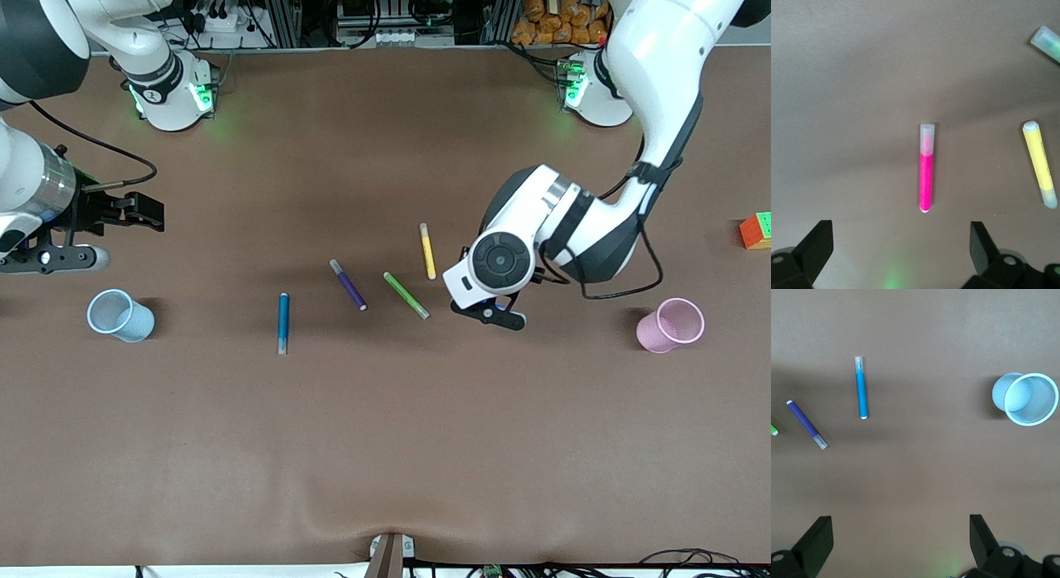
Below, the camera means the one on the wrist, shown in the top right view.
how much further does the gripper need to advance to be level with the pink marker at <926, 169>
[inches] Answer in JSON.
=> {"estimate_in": 4.6}
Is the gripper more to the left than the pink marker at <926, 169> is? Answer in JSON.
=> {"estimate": true}
